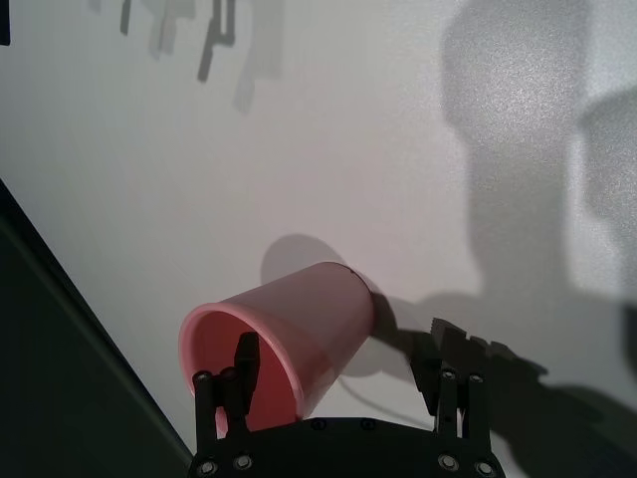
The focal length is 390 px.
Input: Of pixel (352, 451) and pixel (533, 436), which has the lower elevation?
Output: Pixel (533, 436)
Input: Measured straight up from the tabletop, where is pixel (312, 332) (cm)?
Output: ~6.0 centimetres
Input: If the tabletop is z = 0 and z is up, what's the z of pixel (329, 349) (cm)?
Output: ~5.4 centimetres
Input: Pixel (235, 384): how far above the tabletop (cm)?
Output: ~9.1 centimetres
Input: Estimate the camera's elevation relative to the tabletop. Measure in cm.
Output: ~17.6 centimetres
